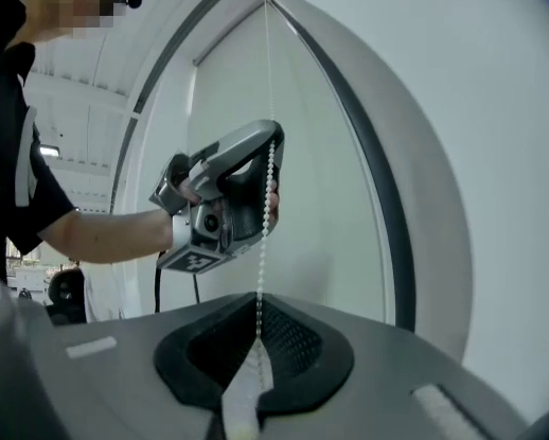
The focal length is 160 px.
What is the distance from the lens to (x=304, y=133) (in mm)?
377

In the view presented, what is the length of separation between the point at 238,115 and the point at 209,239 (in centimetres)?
55.0

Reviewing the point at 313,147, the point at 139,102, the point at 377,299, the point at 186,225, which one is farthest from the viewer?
the point at 139,102

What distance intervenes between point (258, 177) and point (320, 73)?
1.385ft

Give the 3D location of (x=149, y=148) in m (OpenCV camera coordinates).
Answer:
(-0.550, -0.319, 0.559)

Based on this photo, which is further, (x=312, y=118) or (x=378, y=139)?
(x=312, y=118)

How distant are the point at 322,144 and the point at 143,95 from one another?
2101 millimetres

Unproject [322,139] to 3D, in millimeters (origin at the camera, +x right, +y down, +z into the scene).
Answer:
(116, -190, 351)

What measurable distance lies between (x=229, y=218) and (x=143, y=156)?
66.7 centimetres

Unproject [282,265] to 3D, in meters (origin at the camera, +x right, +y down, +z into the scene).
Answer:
(0.021, 0.116, 0.399)

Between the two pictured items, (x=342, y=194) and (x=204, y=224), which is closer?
(x=204, y=224)

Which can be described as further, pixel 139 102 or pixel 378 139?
pixel 139 102

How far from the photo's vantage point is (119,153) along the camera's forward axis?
1.659 metres

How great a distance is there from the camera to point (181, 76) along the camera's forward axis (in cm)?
74.7

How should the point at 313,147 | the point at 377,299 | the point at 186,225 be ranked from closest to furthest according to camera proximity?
the point at 186,225
the point at 377,299
the point at 313,147

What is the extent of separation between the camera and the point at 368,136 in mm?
295

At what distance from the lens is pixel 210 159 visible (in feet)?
0.495

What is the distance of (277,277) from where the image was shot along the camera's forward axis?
0.406m

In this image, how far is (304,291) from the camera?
0.363m

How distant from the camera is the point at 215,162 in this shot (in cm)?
15.2

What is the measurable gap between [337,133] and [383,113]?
0.356ft

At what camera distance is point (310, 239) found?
1.188 ft

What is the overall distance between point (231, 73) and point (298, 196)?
0.722m
